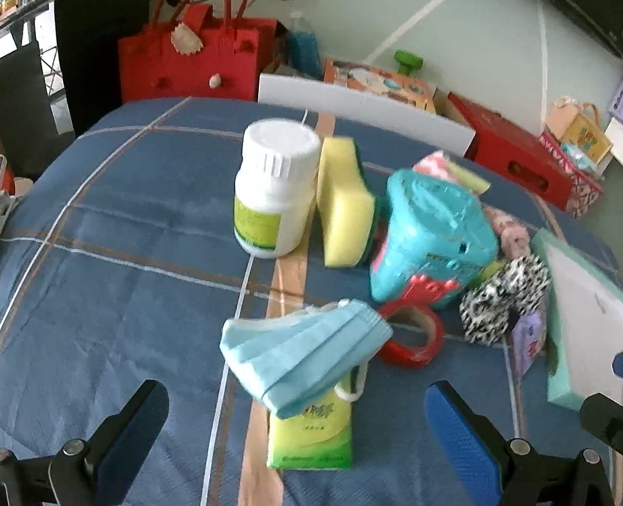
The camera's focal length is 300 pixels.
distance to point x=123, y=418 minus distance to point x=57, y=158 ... -229 mm
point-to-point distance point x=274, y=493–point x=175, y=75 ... 633 mm
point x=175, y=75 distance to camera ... 465 mm
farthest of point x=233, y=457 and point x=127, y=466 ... point x=233, y=457
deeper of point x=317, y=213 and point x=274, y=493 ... point x=317, y=213
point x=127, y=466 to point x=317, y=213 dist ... 257 mm
